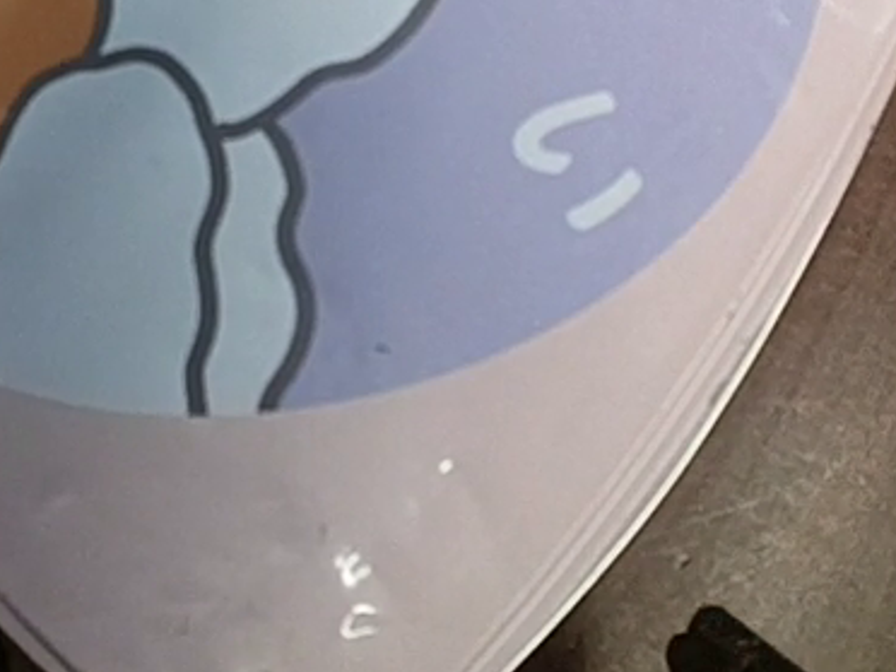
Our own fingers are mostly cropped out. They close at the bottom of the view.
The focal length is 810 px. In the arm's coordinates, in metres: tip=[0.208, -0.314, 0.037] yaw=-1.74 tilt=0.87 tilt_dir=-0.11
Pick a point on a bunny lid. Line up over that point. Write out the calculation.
Bunny lid: pixel (441, 251)
Where the gripper would land: (340, 666)
Offset right in the picture ≈ 0.012 m
Offset up in the picture ≈ 0.041 m
Picture right, in the arm's axes = (cos(yaw), sin(yaw)) = (cos(-1.74), sin(-1.74)) = (-0.168, -0.986)
Picture up, in the arm's axes = (-sin(yaw), cos(yaw)) = (0.986, -0.168)
Move = offset right × picture right + offset up × picture up = 0.012 × (-0.168, -0.986) + 0.041 × (0.986, -0.168) = (0.038, -0.019) m
New position = tip + move = (0.208, -0.314) + (0.038, -0.019) = (0.246, -0.333) m
Distance to move = √(0.038² + (-0.019)²) = 0.042 m
Lined up already (within 0.02 m)? 0.042 ≥ 0.02, so no
